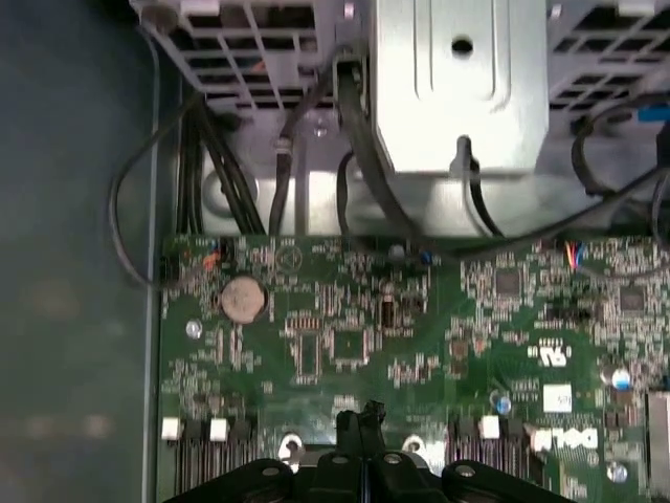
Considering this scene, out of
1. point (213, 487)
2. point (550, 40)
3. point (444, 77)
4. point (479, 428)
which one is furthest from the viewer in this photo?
point (479, 428)

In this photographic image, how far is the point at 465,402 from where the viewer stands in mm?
194

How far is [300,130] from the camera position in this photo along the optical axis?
0.215 meters

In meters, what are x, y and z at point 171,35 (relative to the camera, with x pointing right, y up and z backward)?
(-0.057, 0.078, -0.143)

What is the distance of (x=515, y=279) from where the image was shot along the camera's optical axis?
196mm

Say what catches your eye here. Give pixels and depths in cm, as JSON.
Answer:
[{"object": "motherboard", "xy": [345, 346], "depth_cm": 19.6}, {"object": "coin battery", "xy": [242, 300], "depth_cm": 19.2}]

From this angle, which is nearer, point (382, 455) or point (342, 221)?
point (382, 455)

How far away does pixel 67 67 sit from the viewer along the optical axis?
134 millimetres

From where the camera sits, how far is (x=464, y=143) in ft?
0.388

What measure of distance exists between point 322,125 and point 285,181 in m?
0.035

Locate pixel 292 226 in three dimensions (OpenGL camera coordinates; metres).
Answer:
(-0.021, 0.016, -0.215)

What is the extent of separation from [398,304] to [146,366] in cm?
11.9

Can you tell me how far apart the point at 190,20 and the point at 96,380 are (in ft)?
0.426

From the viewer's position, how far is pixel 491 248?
0.188 meters

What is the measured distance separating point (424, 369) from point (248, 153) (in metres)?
0.140

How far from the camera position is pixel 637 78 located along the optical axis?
0.171 meters

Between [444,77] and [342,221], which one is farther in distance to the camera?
[342,221]

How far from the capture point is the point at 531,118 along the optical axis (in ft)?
0.380
